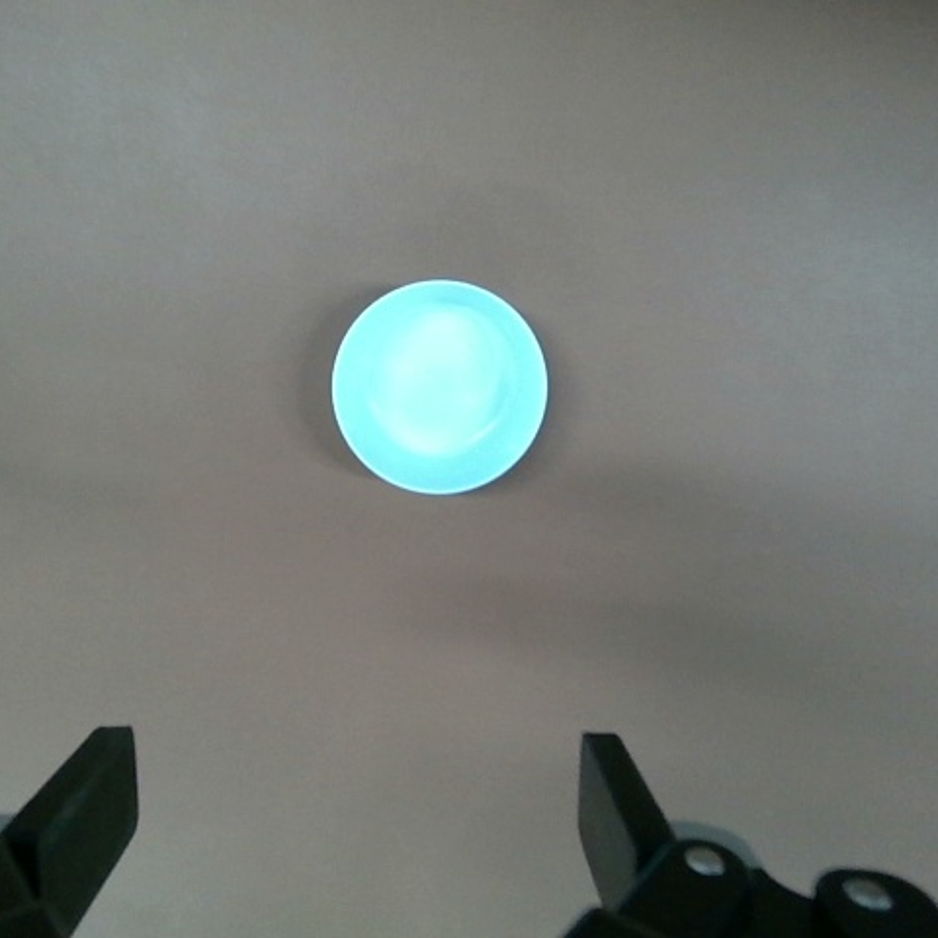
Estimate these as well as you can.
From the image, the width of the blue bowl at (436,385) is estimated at 12.2 centimeters.
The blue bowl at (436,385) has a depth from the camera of 46.1 centimeters.
